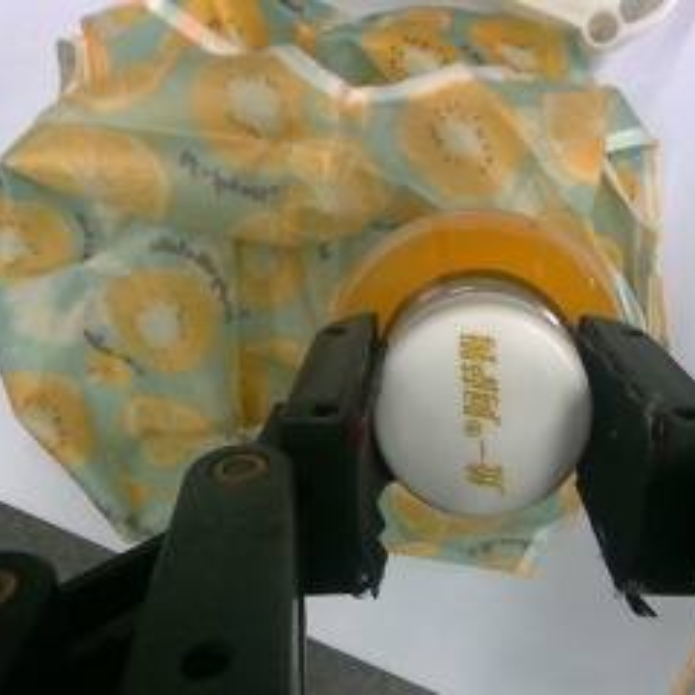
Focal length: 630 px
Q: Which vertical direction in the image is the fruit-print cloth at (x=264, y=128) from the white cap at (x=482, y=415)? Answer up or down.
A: Up
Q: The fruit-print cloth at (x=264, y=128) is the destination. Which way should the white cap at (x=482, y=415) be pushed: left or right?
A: Left
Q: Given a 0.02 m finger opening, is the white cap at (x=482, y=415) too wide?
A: Yep
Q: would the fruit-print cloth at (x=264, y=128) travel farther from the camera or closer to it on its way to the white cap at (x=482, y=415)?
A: Closer
